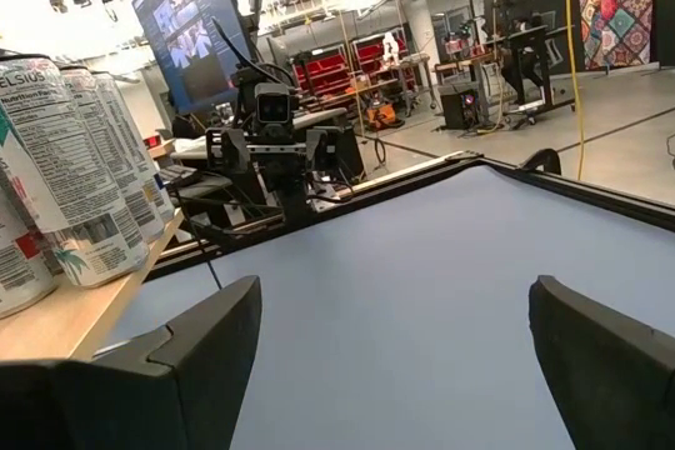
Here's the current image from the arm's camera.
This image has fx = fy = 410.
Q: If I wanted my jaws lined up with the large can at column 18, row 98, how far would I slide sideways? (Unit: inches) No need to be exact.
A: Roughly 9 inches left for the large can at column 18, row 98.
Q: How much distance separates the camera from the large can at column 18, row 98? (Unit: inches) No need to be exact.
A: Its depth is about 10 inches.
